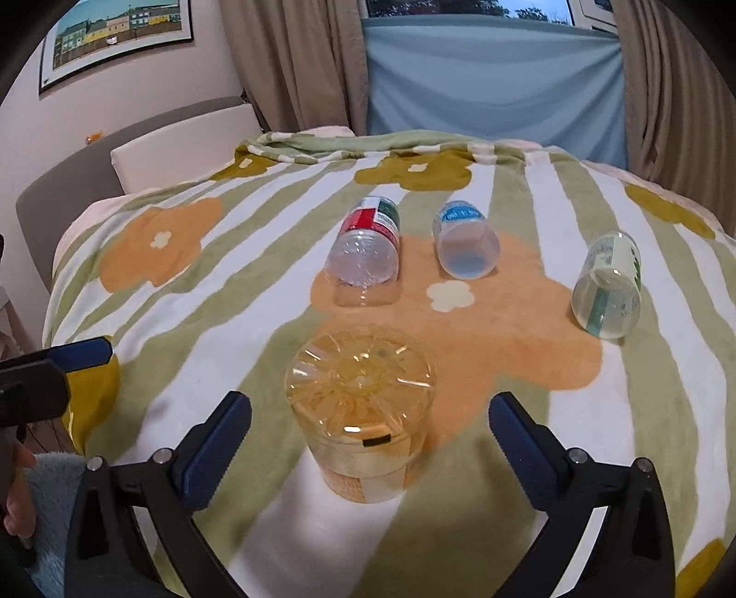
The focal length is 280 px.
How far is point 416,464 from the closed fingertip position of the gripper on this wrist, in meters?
0.053

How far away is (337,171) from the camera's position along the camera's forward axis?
57.9 centimetres

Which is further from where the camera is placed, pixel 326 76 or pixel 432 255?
pixel 326 76

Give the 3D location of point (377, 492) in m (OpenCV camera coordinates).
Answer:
(0.004, 0.085, 0.116)

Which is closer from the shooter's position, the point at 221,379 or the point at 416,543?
the point at 416,543

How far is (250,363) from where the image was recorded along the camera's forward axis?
8.19 inches

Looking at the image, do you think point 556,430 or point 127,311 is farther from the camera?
point 127,311

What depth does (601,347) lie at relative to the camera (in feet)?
0.542

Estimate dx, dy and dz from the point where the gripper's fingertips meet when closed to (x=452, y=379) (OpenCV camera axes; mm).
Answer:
(53, 6, 46)

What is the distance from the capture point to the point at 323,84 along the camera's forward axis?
2.544ft

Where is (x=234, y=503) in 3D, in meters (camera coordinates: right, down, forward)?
(-0.080, 0.112, 0.126)

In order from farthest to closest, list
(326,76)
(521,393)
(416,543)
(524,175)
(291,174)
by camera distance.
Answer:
(326,76) > (291,174) > (524,175) > (521,393) > (416,543)

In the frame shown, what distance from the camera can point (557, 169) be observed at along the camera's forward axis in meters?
0.432

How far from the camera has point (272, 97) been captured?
87.9cm

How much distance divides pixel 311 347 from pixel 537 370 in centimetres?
14.9

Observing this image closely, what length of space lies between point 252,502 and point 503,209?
0.442m

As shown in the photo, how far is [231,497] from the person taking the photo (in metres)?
0.128

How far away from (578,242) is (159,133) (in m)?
1.168

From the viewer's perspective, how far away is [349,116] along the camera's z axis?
0.922 metres

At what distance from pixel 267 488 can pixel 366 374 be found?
103 millimetres

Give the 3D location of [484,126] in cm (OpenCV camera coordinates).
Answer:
(44.7, -72.5, 85.3)

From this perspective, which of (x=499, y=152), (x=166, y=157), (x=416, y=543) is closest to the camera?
(x=416, y=543)

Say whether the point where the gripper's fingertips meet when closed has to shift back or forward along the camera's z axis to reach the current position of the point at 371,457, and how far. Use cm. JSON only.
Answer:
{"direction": "back", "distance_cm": 3.6}

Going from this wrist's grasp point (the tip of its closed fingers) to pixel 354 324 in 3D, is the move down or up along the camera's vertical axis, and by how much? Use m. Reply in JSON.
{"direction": "up", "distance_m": 0.028}

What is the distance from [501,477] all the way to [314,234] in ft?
1.161

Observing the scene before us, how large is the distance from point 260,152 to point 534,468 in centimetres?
93.0

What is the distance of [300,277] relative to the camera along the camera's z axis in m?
0.301
